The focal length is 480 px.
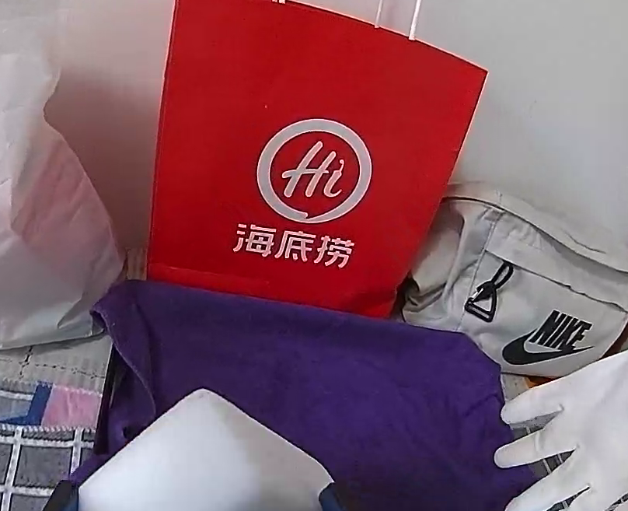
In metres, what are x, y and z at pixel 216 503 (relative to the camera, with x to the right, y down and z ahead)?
(-0.018, 0.047, 0.082)

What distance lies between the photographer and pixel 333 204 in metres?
0.37

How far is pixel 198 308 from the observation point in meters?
0.38

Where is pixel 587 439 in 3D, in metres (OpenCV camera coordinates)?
(0.176, 0.098, 0.247)

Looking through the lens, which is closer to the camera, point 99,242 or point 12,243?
point 12,243

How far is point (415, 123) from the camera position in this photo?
1.130 feet

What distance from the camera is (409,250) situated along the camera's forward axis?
41.0cm

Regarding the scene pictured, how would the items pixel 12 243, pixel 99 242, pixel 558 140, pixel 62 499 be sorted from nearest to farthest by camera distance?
pixel 62 499 → pixel 12 243 → pixel 99 242 → pixel 558 140

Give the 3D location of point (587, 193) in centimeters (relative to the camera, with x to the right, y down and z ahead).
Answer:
(38.0, -10.6, 58.3)

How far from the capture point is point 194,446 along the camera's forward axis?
0.09 meters

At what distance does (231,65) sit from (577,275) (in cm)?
40.2

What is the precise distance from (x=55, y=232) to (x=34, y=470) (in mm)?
156

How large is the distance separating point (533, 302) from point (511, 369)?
0.279ft

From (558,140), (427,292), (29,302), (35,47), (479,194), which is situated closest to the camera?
(35,47)

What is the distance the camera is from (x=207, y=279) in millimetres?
389

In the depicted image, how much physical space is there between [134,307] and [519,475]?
0.34 m

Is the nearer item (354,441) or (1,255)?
(1,255)

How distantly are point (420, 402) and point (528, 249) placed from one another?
0.604 ft

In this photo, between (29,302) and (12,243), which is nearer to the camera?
(12,243)

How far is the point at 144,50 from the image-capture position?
37.3 centimetres

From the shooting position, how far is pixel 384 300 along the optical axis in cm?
43.8

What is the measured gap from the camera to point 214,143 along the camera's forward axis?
32.4 centimetres

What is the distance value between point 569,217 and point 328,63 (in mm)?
448
